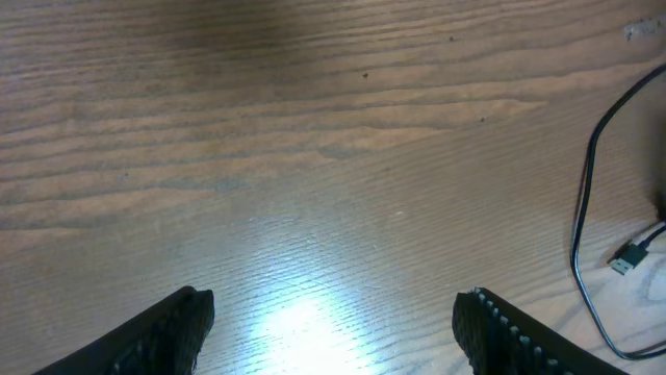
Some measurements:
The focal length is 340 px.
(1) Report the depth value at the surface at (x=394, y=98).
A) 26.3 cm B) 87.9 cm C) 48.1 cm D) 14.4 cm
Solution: A)
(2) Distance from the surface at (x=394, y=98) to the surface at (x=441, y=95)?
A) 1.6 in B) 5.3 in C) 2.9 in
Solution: A)
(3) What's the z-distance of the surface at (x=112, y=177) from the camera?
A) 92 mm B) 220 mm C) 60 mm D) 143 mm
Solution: B)
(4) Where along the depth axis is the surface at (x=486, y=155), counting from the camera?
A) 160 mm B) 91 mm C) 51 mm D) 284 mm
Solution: D)
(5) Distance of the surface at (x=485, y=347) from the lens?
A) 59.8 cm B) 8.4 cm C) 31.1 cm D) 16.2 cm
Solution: B)
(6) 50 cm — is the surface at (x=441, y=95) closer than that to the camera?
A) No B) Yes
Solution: B)
